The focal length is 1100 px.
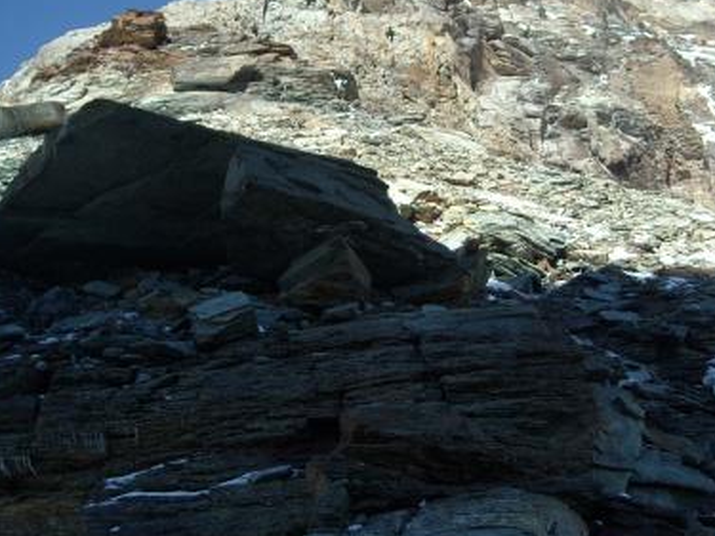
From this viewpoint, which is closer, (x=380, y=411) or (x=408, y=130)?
(x=380, y=411)

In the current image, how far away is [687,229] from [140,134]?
35.5ft

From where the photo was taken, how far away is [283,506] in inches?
361

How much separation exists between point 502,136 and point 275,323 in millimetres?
20892

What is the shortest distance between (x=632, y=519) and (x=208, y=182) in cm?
722

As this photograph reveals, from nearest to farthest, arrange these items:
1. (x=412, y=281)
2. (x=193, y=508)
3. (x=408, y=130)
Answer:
(x=193, y=508) → (x=412, y=281) → (x=408, y=130)

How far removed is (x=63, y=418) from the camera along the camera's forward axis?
10387 mm

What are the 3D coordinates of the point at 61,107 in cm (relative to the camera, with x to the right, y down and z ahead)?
(-678, -368, 2538)

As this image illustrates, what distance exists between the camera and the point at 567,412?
9598 millimetres

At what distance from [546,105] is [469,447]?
92.0 ft

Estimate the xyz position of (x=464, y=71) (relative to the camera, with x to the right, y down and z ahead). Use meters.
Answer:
(3.26, -6.00, 33.59)

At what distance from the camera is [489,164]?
2412 cm

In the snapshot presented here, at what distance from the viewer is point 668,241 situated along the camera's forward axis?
1953cm

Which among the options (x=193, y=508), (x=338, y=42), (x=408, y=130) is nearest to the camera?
(x=193, y=508)

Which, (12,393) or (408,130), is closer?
(12,393)

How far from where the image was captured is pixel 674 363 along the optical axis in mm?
13937

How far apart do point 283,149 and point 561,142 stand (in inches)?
881

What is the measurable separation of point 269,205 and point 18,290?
4.07 m

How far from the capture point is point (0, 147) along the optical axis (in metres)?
23.3

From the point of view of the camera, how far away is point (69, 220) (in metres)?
14.6

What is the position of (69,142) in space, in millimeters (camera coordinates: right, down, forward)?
(-3711, -1624, 14261)

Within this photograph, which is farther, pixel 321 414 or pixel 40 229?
pixel 40 229

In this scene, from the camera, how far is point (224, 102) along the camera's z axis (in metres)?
25.7
